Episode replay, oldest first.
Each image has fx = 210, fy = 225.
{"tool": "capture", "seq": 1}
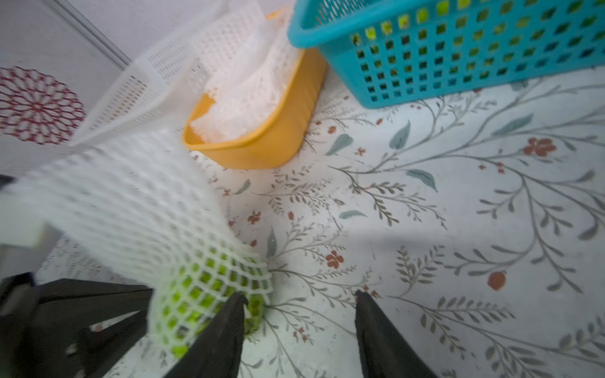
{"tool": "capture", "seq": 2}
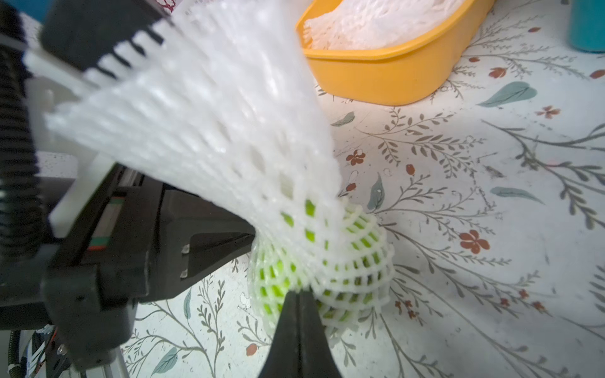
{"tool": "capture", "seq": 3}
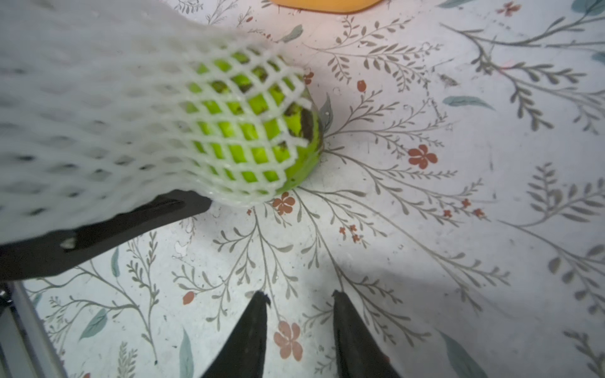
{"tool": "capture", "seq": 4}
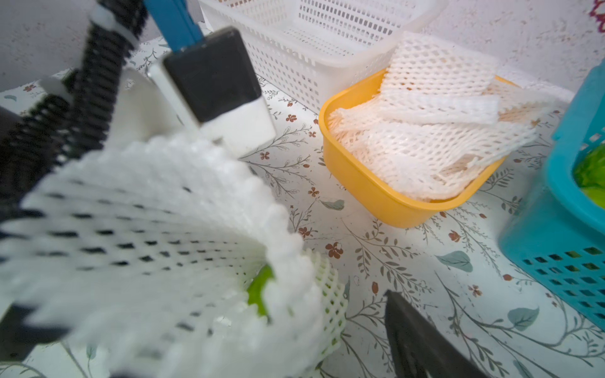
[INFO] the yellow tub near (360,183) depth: 21.6cm
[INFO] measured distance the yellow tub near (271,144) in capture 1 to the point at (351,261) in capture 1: 13.1cm
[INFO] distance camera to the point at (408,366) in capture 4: 8.0cm
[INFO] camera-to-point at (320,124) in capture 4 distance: 22.5cm
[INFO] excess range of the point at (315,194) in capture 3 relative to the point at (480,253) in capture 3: 3.7cm
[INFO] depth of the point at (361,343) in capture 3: 6.6cm
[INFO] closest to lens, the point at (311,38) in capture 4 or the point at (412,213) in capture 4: The point at (412,213) in capture 4
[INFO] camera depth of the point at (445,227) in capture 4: 23.4cm
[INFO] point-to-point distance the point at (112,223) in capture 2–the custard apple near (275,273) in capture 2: 7.2cm
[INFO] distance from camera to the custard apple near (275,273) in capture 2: 9.8cm
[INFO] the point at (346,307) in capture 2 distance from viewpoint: 9.3cm
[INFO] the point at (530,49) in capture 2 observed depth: 17.3cm
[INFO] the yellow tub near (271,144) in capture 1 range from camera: 22.0cm
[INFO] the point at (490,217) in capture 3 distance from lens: 10.5cm
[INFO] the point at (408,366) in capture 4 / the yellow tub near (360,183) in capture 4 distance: 15.3cm
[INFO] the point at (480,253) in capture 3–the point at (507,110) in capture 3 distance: 7.5cm
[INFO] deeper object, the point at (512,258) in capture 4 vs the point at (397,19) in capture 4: The point at (397,19) in capture 4
